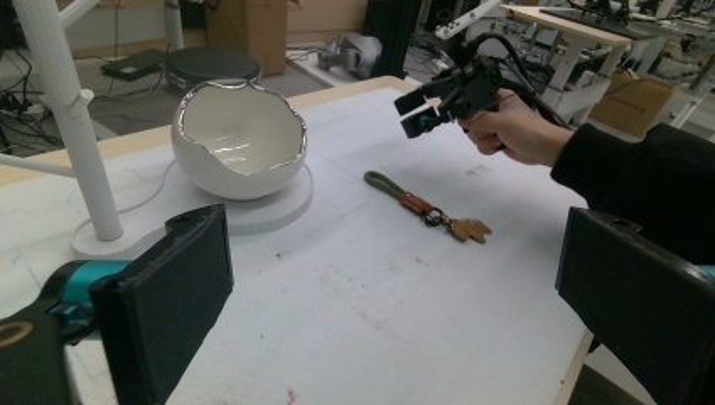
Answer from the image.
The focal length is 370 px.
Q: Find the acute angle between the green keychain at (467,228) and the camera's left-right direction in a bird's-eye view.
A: about 32°
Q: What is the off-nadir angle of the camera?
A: about 52°
